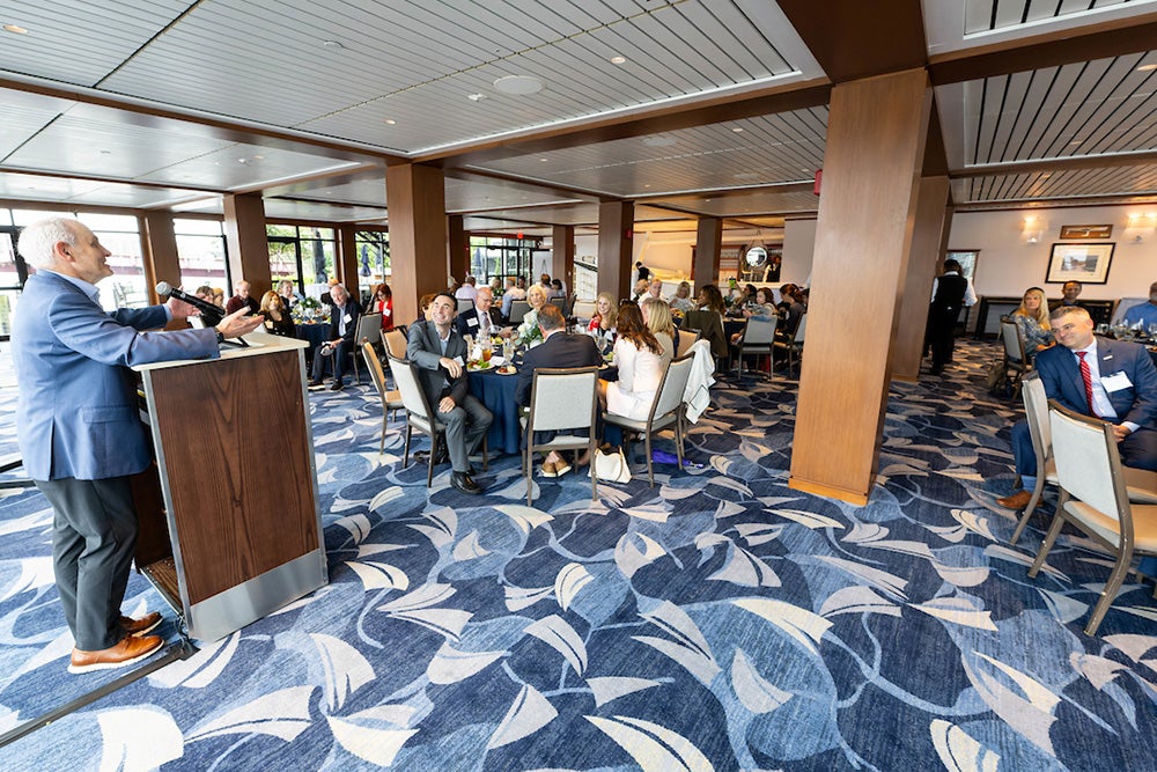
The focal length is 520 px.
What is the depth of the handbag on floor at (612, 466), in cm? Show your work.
Endpoints: (589, 474), (631, 474)
Physical span ≈ 32.6 cm
Span in pixels = 631 − 589 = 42 px
Distance from the camera = focal length × physical span / span in pixels = 520 × 32.6 / 42 = 403.6 cm
